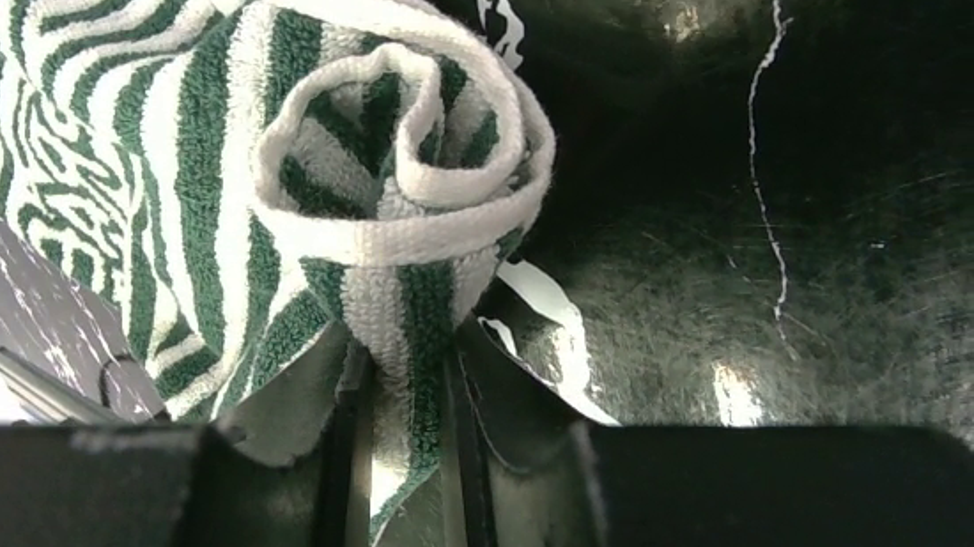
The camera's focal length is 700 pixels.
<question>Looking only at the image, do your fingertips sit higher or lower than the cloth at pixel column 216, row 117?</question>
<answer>lower</answer>
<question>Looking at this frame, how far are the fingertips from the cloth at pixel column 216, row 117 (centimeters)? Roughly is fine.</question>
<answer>6 centimeters</answer>
